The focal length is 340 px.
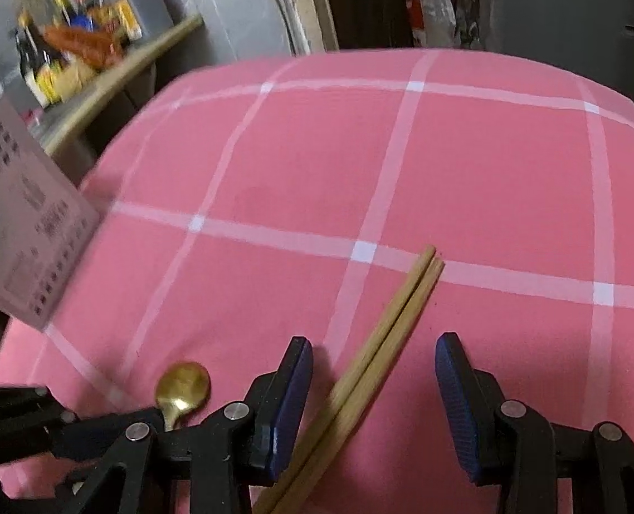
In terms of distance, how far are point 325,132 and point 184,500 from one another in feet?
0.644

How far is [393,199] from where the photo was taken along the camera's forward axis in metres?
0.151

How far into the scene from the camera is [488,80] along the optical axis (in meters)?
0.162

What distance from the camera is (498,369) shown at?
10.2cm

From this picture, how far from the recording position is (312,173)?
174mm

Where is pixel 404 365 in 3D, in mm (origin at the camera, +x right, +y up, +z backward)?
(30, -39, -116)

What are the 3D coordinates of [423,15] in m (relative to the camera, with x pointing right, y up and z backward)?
(0.391, 0.991, -1.087)

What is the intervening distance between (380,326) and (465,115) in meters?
0.117

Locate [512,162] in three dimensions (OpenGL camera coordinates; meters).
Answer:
(0.089, 0.045, -0.135)

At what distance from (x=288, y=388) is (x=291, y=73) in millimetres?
213

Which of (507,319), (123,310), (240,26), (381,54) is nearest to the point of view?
(507,319)

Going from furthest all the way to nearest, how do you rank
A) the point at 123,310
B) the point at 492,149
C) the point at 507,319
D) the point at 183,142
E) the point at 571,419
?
the point at 183,142 → the point at 123,310 → the point at 492,149 → the point at 507,319 → the point at 571,419

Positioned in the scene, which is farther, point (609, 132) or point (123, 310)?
point (123, 310)

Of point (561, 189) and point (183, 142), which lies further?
point (183, 142)

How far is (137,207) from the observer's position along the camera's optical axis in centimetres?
22.0

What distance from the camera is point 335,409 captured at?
0.110 metres

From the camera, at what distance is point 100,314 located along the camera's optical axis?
182mm

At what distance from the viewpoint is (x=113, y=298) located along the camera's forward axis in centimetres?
18.4

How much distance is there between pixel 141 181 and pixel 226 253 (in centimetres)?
12.1

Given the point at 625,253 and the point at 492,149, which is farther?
the point at 492,149

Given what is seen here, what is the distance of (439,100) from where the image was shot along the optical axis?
0.165 metres

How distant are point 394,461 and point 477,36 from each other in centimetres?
156.3

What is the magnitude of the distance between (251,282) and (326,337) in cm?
4.7
